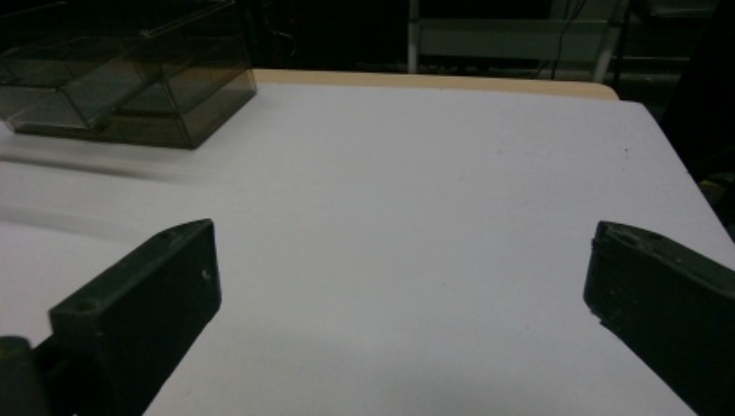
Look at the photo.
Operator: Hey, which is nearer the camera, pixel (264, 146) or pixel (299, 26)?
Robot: When pixel (264, 146) and pixel (299, 26) are compared by distance to the camera, the closer is pixel (264, 146).
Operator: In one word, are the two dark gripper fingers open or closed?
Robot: Open
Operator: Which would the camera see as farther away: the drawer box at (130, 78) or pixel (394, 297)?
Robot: Of the drawer box at (130, 78) and pixel (394, 297), the more remote from the camera is the drawer box at (130, 78).
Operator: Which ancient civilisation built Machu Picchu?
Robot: The Inca civilisation
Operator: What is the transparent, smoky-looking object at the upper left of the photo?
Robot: It appears to be a clear plastic box with drawers.
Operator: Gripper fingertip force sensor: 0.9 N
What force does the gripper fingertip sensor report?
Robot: The gripper fingertip sensor reports a force of 0.9 N.
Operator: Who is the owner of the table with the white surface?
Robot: The photo does not show who owns the table, so this cannot be determined.
